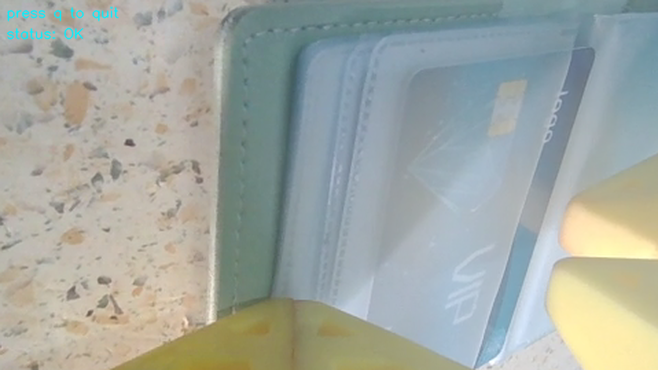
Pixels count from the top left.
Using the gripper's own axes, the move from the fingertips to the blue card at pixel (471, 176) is 4 cm to the right, 2 cm up and 2 cm forward.
